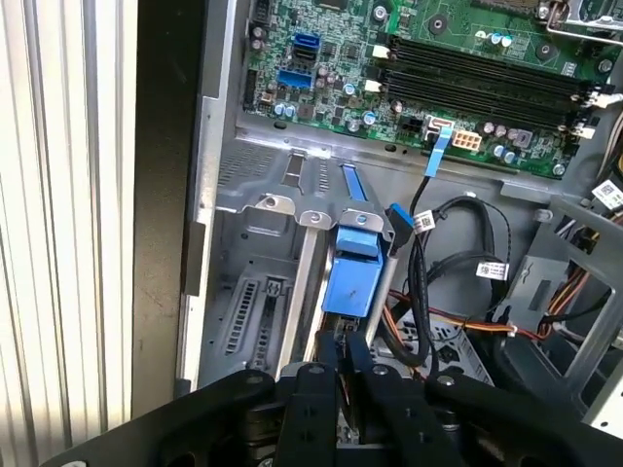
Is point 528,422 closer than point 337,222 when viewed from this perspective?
Yes

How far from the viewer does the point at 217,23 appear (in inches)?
4.64

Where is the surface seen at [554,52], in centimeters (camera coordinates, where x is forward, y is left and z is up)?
(25.7, -16.3, 12.6)

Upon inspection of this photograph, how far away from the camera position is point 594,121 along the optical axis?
25.7 centimetres

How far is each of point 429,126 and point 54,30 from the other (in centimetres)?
27.4

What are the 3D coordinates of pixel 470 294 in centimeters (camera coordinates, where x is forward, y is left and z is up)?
(34.5, -14.3, -5.1)

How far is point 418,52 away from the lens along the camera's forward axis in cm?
25.4

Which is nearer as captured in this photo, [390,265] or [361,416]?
[361,416]

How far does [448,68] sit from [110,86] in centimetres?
24.4

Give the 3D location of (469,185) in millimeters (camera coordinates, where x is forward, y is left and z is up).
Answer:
(307, -126, 42)

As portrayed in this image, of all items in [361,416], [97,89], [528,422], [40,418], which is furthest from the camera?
[40,418]

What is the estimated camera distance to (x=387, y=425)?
86 millimetres

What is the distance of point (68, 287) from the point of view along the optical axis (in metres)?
0.352

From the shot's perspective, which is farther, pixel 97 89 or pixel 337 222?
pixel 97 89

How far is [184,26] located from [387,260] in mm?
118

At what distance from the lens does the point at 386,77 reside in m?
0.251

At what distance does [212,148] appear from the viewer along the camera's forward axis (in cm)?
13.4

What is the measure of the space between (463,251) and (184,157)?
0.879 feet

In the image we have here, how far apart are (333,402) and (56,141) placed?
0.316 meters

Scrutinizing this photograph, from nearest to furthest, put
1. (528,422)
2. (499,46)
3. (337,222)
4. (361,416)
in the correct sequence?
(528,422) < (361,416) < (337,222) < (499,46)

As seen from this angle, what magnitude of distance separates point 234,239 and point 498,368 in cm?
23.1

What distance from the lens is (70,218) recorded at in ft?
1.069

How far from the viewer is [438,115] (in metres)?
0.272
